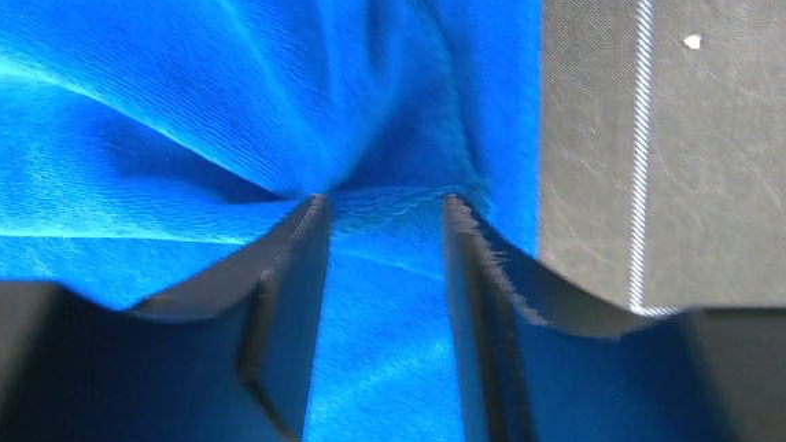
Counting only the direction the gripper points, the blue towel @ (222,19) is ahead of the jaw tips by 44 mm.
To bring the tool in line with the blue towel @ (222,19), nudge it left.
